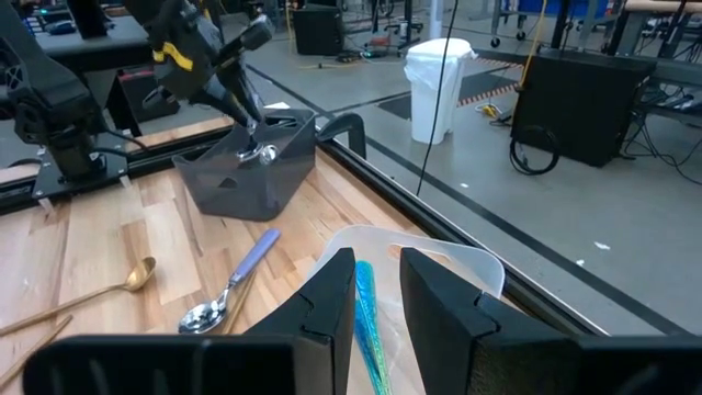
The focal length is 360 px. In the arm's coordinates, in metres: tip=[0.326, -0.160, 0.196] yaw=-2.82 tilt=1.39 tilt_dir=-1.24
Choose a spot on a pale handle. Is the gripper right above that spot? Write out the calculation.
Pale handle: pixel (49, 313)
Going straight down, the gripper lands: below the image
Gap right in the image ≈ -0.324 m
Gap up in the image ≈ 0.159 m
Image right, in the arm's axes = (cos(yaw), sin(yaw)) = (cos(-2.82), sin(-2.82)) = (-0.949, -0.316)
Image up, in the arm's axes = (-sin(yaw), cos(yaw)) = (0.316, -0.949)
Move = gap right * image right + gap up * image up = -0.324 * (-0.949, -0.316) + 0.159 * (0.316, -0.949) = (0.358, -0.049) m
Goal = tip + move = (0.326, -0.160) + (0.358, -0.049) = (0.684, -0.209) m
Length of the move = sqrt(0.358^2 + (-0.049)^2) = 0.361 m
Lined up (within 0.02 m)? 0.361 >= 0.02, so no
